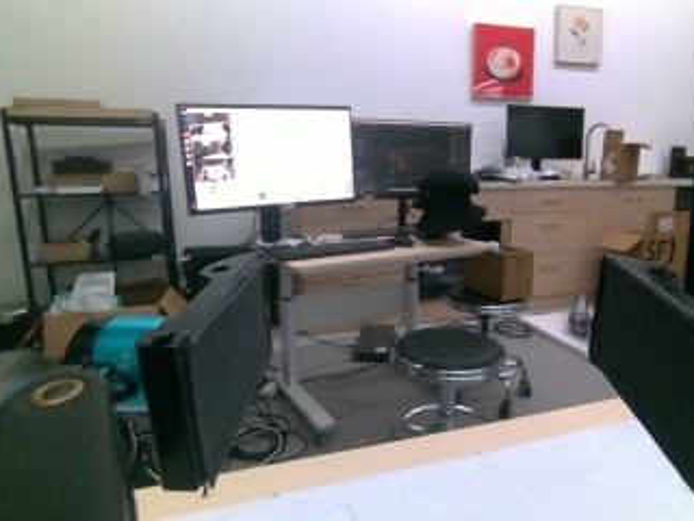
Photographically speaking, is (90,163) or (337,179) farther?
(90,163)

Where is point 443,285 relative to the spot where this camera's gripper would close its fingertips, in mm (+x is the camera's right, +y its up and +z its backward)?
(551, -139, -2616)

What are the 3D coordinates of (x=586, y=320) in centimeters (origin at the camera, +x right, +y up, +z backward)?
(123.4, -30.7, -232.2)

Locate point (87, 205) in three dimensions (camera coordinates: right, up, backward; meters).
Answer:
(-1.538, 0.332, -2.917)

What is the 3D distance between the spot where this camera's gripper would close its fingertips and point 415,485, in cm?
35.4

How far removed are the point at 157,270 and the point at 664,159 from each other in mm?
3883

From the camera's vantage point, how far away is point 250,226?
120.61 inches

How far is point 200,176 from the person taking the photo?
1609mm

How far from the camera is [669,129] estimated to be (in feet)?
11.70

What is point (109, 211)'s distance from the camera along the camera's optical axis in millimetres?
2947

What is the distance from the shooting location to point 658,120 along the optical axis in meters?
3.54

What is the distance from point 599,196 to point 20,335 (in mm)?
3459

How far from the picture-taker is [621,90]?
345.0cm

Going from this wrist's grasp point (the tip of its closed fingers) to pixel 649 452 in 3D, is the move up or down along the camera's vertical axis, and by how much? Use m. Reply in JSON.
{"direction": "down", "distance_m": 0.182}

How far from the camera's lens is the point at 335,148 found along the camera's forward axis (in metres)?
1.78

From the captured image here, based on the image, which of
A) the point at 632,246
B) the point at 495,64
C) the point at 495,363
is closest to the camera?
the point at 495,363

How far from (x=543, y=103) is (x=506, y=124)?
44.4cm

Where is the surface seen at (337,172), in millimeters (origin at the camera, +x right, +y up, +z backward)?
(-33, 335, -1795)

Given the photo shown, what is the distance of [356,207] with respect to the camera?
2618mm

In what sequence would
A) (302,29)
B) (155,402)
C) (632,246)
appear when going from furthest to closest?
(302,29) > (632,246) > (155,402)

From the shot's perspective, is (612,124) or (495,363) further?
(612,124)

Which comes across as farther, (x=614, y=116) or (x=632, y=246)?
(x=614, y=116)

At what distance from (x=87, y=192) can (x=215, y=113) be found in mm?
1433

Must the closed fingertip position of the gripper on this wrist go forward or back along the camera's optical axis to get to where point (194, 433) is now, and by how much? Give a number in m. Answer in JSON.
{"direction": "back", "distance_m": 0.039}

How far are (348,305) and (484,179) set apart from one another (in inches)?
57.59

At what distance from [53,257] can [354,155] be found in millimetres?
1773

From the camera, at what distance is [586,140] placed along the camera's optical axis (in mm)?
3404
